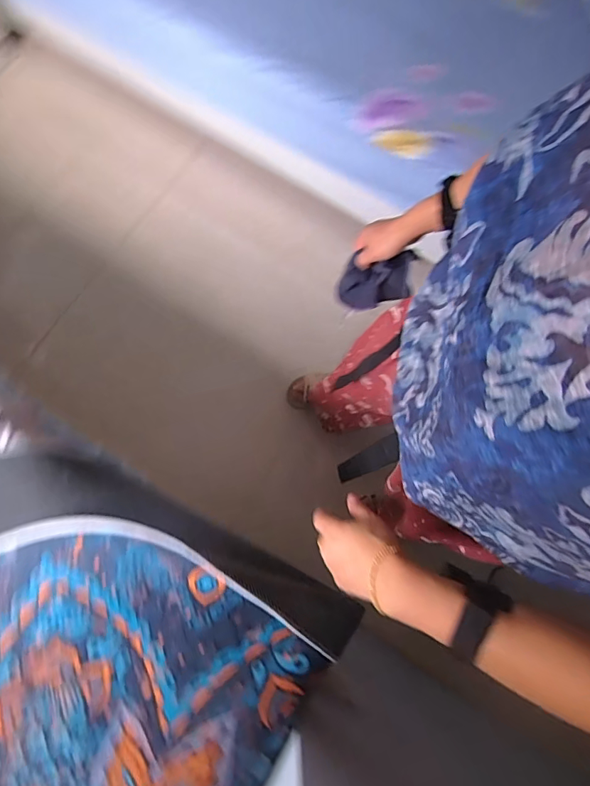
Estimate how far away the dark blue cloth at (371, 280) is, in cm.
70.8
